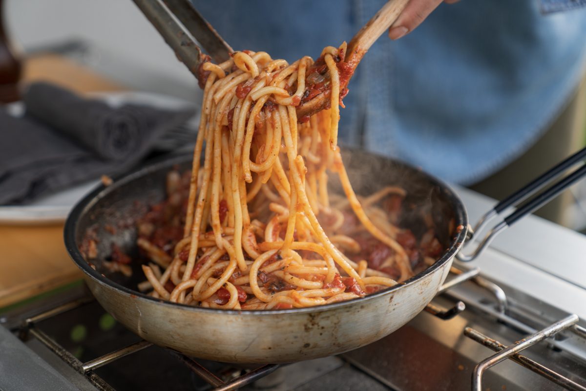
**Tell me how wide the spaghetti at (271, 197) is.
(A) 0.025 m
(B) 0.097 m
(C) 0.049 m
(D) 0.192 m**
D

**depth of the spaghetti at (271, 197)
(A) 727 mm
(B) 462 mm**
A

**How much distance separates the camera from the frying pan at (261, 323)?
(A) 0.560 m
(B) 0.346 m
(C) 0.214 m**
A

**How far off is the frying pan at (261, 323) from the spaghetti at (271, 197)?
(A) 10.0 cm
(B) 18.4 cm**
B

